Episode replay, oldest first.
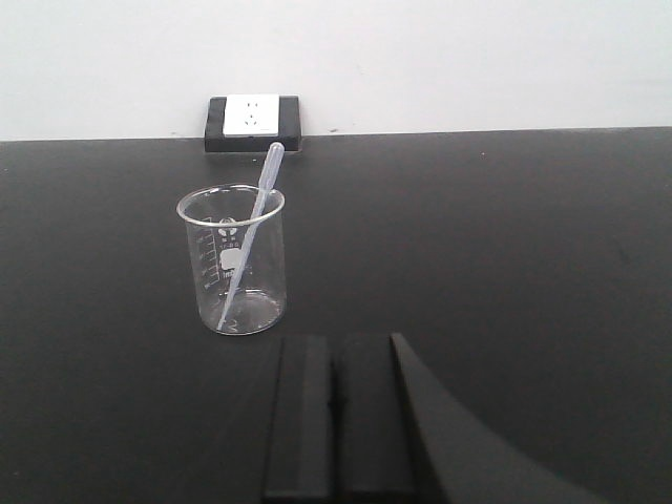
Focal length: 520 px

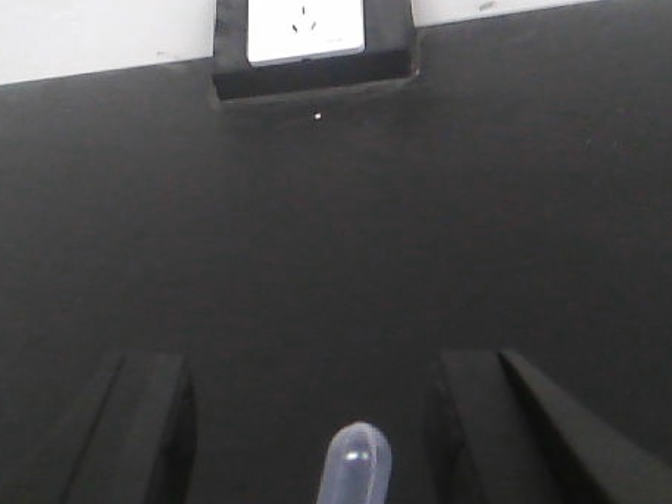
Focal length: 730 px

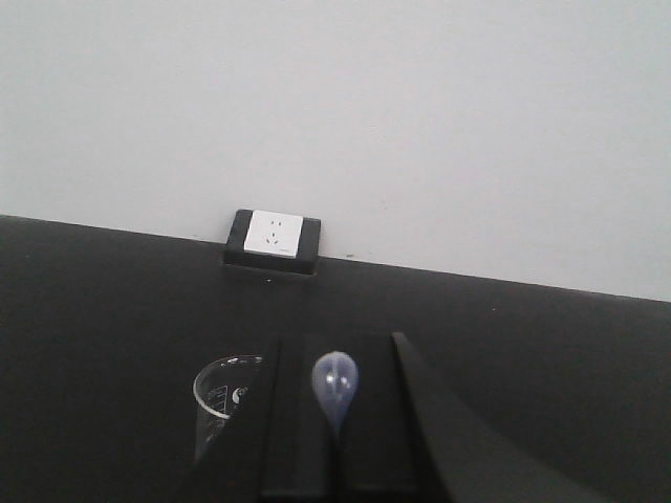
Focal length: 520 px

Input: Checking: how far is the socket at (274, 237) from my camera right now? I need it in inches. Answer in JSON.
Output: {"value_in": 33.6}
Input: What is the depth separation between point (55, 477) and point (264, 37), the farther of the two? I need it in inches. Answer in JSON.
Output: {"value_in": 15.8}
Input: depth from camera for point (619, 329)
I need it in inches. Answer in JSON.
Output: {"value_in": 30.3}
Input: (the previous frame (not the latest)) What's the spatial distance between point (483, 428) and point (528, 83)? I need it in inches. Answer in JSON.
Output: {"value_in": 16.6}
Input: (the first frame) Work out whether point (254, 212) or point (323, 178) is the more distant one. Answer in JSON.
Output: {"value": "point (323, 178)"}
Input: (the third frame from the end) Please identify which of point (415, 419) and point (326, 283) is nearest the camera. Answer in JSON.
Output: {"value": "point (415, 419)"}
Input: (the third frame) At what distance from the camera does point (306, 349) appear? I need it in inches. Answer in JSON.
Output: {"value_in": 4.2}
